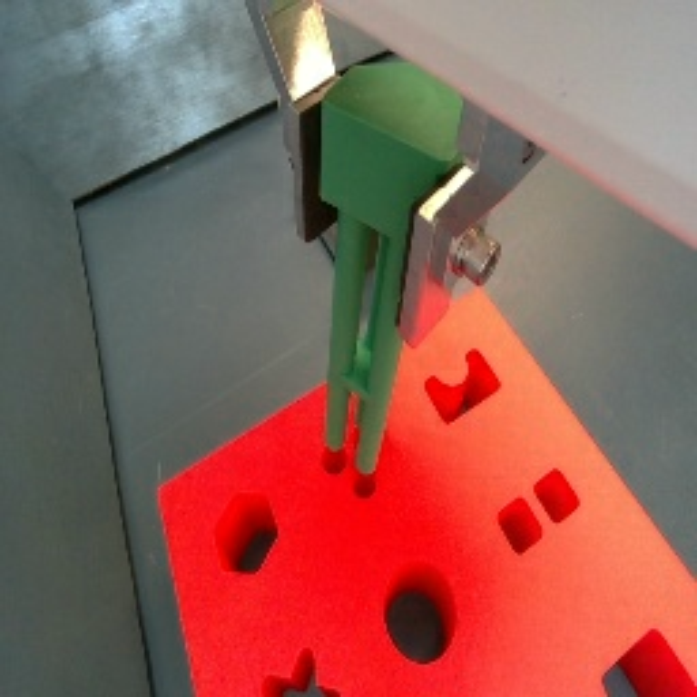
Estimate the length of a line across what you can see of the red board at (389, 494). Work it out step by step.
Real span ≈ 25.7 cm
Opposite edges: (161, 494), (630, 494)
Span in the image = 630 − 161 = 469 px
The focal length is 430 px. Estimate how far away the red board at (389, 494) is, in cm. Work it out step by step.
Distance = focal length × real span ÷ span in the image = 430 × 25.7 ÷ 469 = 23.6 cm
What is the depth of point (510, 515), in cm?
23.6
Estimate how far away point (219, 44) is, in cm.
47.1
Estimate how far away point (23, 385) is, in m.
0.29
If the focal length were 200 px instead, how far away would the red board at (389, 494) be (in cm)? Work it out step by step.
Distance = focal length × real span ÷ span in the image = 200 × 25.7 ÷ 469 = 11.0 cm
